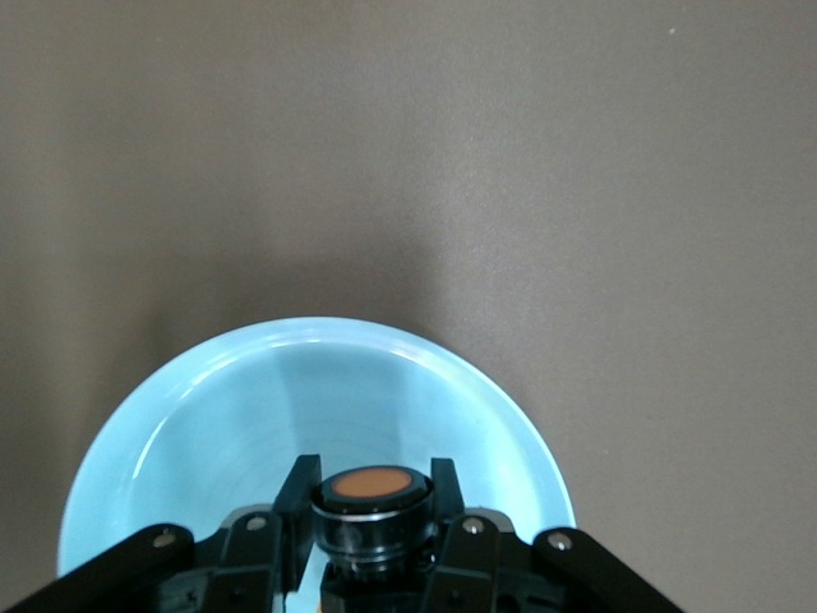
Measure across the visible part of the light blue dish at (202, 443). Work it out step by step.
Actual span ≈ 15.7 cm
Edges: (88, 452), (528, 421)
Span in the image = √((528 − 88)² + (452 − 421)²) = 441 px
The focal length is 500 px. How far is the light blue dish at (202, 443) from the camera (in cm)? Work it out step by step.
Depth = focal length × actual span / span in the image = 500 × 15.7 / 441 = 17.8 cm
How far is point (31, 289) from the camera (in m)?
0.187
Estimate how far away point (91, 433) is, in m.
0.191
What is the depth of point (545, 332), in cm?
19.1
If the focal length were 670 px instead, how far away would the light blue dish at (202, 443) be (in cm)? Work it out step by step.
Depth = focal length × actual span / span in the image = 670 × 15.7 / 441 = 23.9 cm
